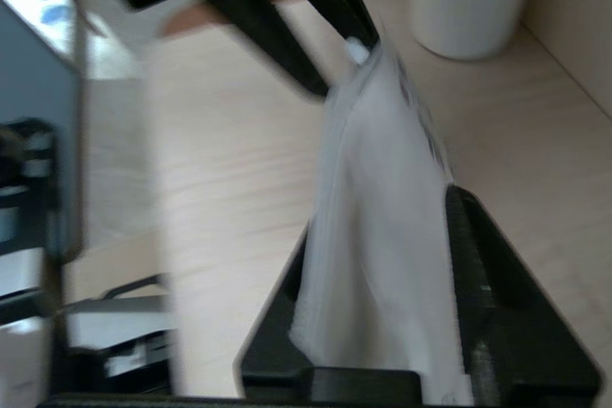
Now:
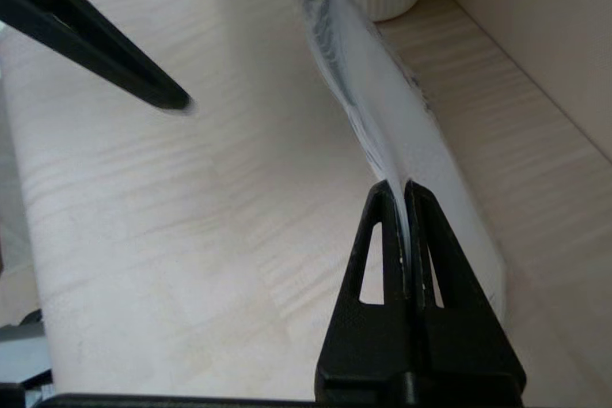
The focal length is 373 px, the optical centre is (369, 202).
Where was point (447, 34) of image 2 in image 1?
[531, 74]
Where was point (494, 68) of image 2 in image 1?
[576, 109]
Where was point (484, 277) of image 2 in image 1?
[561, 304]
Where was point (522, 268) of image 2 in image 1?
[599, 299]
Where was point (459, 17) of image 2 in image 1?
[544, 58]
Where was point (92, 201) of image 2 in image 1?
[213, 200]
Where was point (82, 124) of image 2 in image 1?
[206, 133]
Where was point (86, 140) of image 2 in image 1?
[209, 147]
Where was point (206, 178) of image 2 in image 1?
[310, 189]
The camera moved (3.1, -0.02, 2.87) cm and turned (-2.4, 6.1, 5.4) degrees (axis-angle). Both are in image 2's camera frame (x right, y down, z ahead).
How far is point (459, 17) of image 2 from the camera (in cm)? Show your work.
Same point in image 1: (544, 58)
Lens distortion: small
Corrected for the turn = (544, 58) rotated by (2.4, -6.1, -5.4) degrees = (486, 32)
Parallax in x = 486 − 459 = 27 px
Pixels from centre = 486 − 369 = 117 px
Depth = (focal length × move right − pixels from centre × move ahead) / parallax = (373 × 3.1 − 117 × 2.87) / 27 = (1156.3 − 335.79) / 27 = 820.51 / 27 = 30.4 cm
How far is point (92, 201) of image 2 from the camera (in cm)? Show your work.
Same point in image 1: (213, 200)
Lens distortion: small
Corrected for the turn = (213, 200) rotated by (2.4, -6.1, -5.4) degrees = (164, 201)
Parallax in x = 164 − 92 = 72 px
Pixels from centre = 164 − 369 = -205 px
Depth = (focal length × move right − pixels from centre × move ahead) / parallax = (373 × 3.1 − (-205) × 2.87) / 72 = (1156.3 − (-588.35)) / 72 = 1744.65 / 72 = 24.2 cm
